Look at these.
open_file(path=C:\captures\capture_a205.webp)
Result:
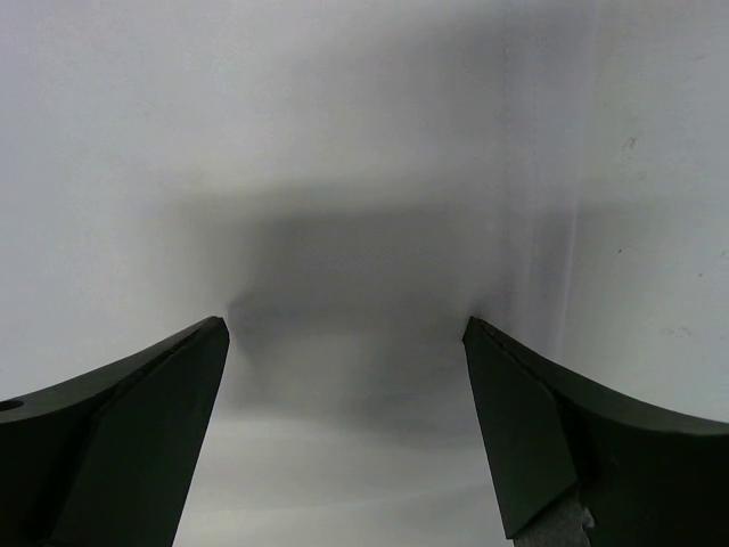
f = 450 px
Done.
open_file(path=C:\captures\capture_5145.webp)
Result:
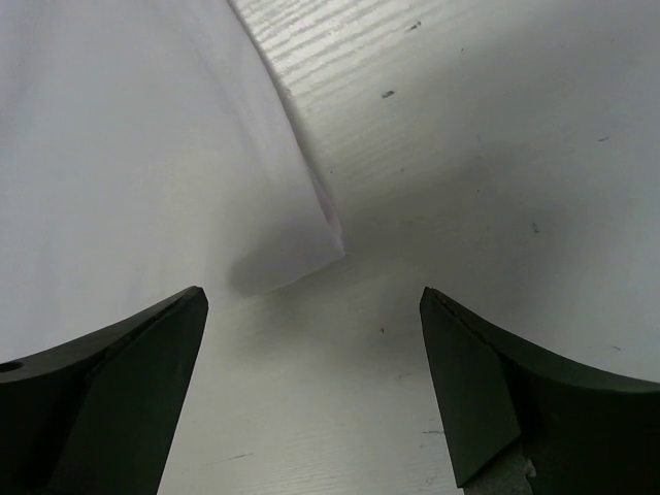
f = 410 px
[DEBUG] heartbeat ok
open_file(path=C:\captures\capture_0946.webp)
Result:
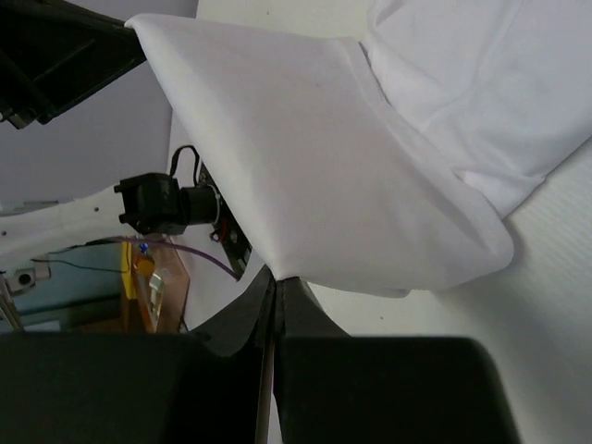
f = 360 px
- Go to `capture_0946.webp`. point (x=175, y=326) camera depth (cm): 95.4
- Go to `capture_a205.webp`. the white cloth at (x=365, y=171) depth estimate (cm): 12.6
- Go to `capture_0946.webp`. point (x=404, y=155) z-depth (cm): 24.1
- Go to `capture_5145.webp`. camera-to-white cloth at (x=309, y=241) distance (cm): 16.7
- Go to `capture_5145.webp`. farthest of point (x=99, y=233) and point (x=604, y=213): point (x=99, y=233)
